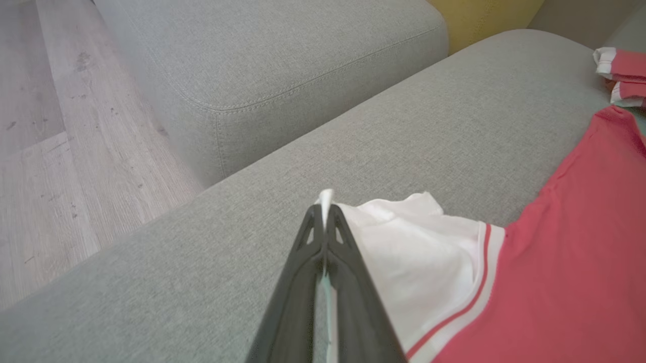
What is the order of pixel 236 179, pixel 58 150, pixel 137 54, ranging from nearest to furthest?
pixel 236 179 < pixel 137 54 < pixel 58 150

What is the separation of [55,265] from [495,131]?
0.84 meters

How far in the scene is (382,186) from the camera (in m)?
0.21

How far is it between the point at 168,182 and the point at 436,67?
0.66 m

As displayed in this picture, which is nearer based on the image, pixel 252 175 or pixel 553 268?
pixel 553 268

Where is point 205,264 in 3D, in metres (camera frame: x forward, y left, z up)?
(0.174, 0.083, -0.052)

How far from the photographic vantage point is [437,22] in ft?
1.53

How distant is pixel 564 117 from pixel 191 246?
396mm

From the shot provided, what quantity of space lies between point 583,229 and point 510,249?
8.0cm

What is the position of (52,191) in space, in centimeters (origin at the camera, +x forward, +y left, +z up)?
(60.5, 69.7, 0.0)

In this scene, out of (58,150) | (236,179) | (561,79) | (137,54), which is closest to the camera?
(236,179)

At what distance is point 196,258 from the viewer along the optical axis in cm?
17.7

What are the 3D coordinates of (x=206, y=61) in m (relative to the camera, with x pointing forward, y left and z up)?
(0.336, 0.160, 0.181)

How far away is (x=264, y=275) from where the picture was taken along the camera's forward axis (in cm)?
16.6

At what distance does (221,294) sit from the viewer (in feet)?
0.53

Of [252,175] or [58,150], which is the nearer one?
[252,175]

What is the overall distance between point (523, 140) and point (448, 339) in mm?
208

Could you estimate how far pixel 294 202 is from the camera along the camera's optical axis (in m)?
0.20

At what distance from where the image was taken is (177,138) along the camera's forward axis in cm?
38.6

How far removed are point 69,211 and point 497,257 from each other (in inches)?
33.53

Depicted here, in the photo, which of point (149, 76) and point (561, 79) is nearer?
point (561, 79)

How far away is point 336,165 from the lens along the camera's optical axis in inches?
8.87

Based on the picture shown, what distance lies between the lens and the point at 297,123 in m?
0.36
